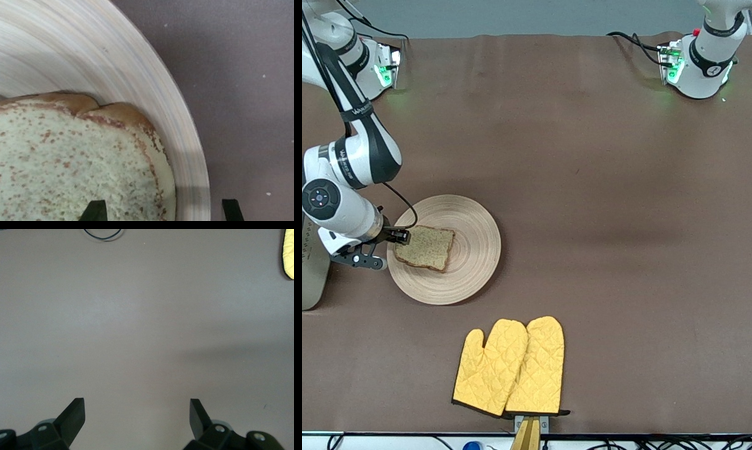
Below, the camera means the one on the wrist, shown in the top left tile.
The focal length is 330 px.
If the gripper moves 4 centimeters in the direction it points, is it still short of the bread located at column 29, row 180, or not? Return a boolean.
False
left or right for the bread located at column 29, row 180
Left.
